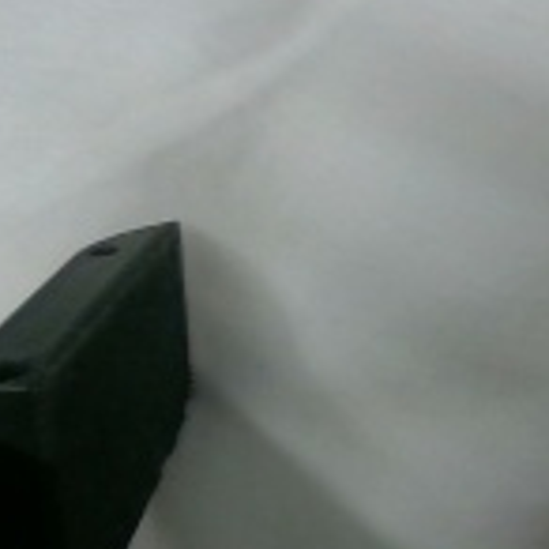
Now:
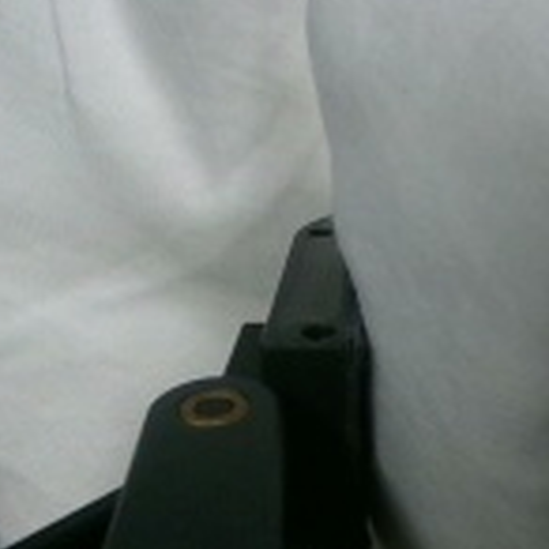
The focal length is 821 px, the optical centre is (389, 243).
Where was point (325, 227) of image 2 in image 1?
moved
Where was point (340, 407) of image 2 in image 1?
moved
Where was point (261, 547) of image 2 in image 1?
on the gripper
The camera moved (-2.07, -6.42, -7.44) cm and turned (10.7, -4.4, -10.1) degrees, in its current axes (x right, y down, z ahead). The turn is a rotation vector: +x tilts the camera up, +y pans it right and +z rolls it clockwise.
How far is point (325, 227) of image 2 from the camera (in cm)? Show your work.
In image 1: it moved, so can't triangulate
Depth by eye ~ 10.4 cm
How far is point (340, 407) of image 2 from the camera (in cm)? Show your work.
In image 1: it moved, so can't triangulate
Depth by eye ~ 7.8 cm
